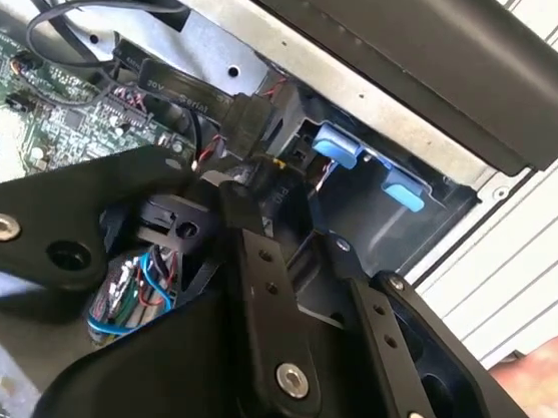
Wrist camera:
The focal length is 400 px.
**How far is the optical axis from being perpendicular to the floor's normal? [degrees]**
59

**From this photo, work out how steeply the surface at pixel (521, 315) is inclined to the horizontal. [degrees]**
0

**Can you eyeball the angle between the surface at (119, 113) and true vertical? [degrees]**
81

